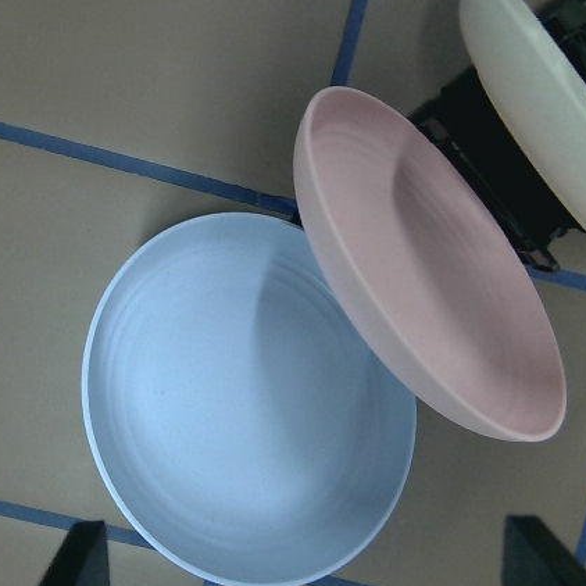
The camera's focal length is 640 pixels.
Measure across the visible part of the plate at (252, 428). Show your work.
True size ≈ 19.9 cm
Edge pixels: (134, 254), (342, 565)
Apparent size = √((342 − 134)² + (565 − 254)²) = 374 px
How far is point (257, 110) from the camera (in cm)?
40.5
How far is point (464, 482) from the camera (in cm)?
43.8
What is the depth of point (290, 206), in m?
0.412
